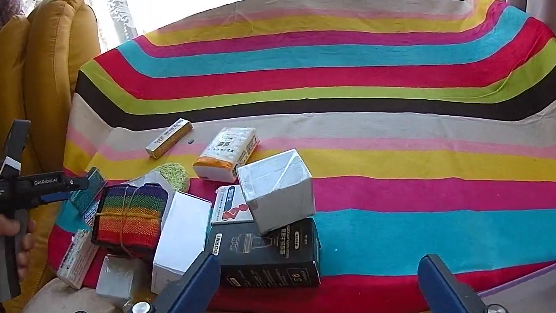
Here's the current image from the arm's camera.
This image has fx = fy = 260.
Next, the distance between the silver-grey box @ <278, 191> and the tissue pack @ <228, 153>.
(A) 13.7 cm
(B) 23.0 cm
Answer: (A) 13.7 cm
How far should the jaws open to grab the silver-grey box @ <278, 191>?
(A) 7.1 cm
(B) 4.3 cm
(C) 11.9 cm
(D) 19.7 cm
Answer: (B) 4.3 cm
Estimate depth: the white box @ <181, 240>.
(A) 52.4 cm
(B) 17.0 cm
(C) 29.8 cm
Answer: (B) 17.0 cm
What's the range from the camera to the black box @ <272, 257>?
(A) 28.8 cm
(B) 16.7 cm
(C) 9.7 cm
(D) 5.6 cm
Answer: (B) 16.7 cm
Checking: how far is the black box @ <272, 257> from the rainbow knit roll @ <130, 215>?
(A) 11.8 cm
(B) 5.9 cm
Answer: (A) 11.8 cm
